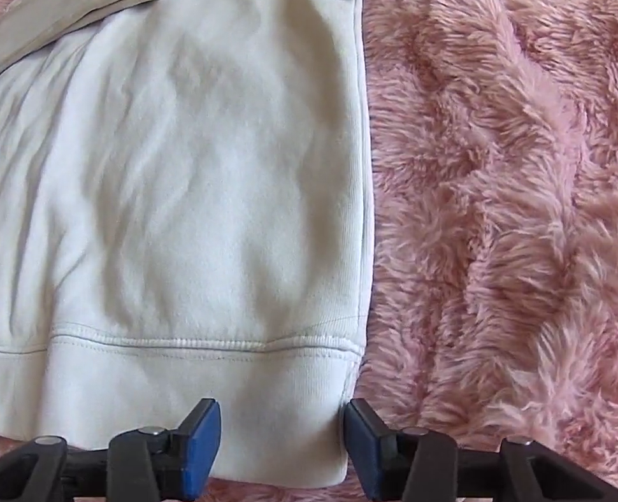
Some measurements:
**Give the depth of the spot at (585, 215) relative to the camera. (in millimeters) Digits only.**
161

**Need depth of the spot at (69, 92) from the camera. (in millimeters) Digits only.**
299

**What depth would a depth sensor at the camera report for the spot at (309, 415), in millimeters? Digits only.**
154

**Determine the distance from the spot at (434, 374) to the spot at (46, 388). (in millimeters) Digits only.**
164

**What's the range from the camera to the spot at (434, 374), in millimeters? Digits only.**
158

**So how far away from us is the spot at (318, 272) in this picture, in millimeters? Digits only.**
182

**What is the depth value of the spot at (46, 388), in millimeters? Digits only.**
182

